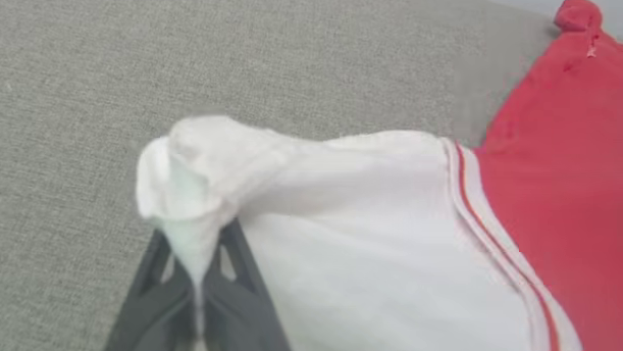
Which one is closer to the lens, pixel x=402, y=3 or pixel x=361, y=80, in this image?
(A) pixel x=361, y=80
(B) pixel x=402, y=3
(A) pixel x=361, y=80

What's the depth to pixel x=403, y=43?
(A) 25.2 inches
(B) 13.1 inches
(B) 13.1 inches

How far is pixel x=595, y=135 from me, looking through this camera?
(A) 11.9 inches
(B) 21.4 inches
(A) 11.9 inches

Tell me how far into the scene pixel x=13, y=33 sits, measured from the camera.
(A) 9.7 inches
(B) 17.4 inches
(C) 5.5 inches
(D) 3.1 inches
(A) 9.7 inches

